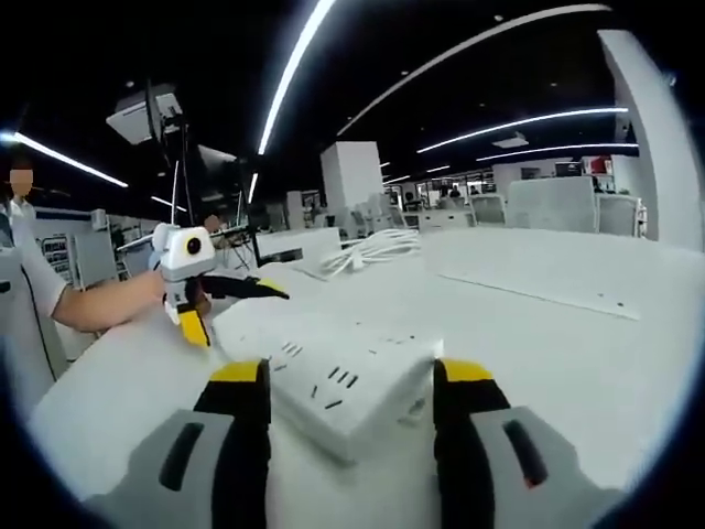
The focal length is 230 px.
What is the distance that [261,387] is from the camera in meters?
0.080

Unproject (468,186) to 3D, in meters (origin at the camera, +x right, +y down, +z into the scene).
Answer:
(2.510, -1.622, 4.361)

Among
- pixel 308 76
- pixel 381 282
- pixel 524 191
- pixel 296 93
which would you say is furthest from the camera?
pixel 296 93

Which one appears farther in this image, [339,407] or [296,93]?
[296,93]

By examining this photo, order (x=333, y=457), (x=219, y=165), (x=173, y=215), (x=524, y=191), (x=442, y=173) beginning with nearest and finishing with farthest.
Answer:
(x=333, y=457) → (x=173, y=215) → (x=524, y=191) → (x=219, y=165) → (x=442, y=173)

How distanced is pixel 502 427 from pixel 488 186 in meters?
5.187

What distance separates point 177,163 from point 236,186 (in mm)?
1011

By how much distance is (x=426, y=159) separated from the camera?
4.664m

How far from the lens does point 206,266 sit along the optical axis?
10.75 inches

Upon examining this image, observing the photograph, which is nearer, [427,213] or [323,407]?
[323,407]

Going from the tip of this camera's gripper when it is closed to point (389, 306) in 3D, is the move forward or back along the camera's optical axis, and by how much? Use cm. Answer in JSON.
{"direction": "forward", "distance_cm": 12.5}

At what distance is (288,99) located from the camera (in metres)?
2.729

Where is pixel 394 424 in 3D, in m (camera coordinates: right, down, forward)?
(0.021, 0.078, 0.091)

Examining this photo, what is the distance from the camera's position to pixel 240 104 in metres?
2.470

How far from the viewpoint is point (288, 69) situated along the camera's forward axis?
176.9 cm

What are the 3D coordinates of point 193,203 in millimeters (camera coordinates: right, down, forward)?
(-681, -254, 811)

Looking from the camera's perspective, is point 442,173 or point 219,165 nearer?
point 219,165

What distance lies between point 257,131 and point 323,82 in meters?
1.626

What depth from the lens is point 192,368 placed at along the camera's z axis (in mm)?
158

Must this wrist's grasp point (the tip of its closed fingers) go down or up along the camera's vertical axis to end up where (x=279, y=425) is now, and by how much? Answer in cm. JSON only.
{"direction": "down", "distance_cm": 3.6}

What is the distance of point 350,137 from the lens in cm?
437.9

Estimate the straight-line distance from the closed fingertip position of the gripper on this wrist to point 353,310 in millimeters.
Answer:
133

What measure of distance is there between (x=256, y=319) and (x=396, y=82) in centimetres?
353.3

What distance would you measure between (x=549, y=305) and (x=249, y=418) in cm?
25.2

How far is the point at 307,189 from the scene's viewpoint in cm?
524.3

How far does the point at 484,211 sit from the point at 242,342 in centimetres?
239.3

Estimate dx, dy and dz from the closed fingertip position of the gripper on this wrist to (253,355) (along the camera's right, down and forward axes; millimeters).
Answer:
(-77, 7, 10)
